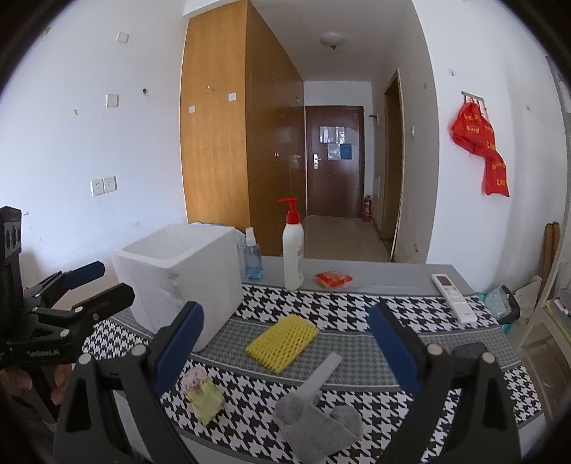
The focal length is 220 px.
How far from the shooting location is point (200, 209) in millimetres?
1662

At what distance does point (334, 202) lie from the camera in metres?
3.857

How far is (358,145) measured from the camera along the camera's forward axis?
3390 millimetres

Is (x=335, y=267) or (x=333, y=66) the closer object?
(x=335, y=267)

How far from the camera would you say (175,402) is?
0.210 m

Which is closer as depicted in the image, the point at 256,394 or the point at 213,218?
the point at 256,394

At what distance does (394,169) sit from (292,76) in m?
1.878

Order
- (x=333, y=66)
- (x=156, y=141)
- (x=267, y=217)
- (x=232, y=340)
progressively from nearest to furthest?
(x=232, y=340) → (x=156, y=141) → (x=267, y=217) → (x=333, y=66)

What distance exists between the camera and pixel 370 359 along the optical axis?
28.2 cm

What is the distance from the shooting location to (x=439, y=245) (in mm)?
1191

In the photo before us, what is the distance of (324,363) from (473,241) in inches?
59.34

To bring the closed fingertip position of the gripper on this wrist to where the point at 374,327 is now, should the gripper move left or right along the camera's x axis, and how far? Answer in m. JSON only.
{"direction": "right", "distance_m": 0.044}

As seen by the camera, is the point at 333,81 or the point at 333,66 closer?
the point at 333,66

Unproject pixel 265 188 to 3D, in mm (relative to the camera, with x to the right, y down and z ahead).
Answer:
(-174, -473, 1865)

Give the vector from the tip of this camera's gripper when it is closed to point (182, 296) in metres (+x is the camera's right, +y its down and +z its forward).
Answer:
(-0.141, 0.037, 0.138)

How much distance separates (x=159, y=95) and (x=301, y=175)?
8.455 feet

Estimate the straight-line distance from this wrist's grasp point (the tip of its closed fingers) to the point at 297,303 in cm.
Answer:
31.8

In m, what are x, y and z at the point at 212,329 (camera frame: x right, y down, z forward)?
(-0.125, 0.148, 0.338)

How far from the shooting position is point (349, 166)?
3.574 m

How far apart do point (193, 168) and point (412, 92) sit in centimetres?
189.8

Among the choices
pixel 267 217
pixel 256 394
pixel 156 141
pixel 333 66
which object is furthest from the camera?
pixel 333 66

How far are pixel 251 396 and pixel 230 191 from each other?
4.841ft

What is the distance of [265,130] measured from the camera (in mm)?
1703

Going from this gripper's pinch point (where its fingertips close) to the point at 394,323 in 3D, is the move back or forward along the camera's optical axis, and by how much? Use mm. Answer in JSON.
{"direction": "back", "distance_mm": 45}

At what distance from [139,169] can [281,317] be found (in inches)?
53.57

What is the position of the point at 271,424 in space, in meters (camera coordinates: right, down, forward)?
(-0.018, 0.219, 0.195)

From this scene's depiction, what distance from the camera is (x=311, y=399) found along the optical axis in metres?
0.221
